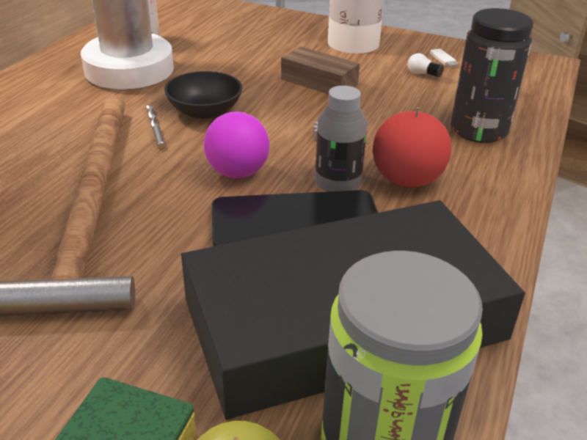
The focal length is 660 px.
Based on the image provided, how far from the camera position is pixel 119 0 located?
79.1 centimetres

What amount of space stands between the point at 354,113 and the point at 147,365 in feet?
0.98

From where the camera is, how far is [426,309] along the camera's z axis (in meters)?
0.34

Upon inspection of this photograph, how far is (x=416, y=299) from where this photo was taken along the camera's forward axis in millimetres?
351

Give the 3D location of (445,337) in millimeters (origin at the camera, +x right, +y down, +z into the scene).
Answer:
(76, 58, 329)

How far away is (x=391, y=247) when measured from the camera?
1.708 feet

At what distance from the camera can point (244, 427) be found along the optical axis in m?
0.38

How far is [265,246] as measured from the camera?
518 mm

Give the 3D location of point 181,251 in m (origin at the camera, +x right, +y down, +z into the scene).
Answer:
(-0.100, 0.028, 0.590)

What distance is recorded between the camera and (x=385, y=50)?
95.8cm

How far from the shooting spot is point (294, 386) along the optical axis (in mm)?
454

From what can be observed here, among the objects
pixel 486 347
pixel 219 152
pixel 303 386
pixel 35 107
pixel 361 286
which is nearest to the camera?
pixel 361 286

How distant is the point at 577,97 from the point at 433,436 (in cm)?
203.3

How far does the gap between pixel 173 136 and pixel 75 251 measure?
0.785 ft

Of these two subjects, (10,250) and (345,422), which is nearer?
(345,422)

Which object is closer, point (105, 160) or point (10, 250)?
point (10, 250)

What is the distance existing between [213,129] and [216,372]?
28.1 centimetres
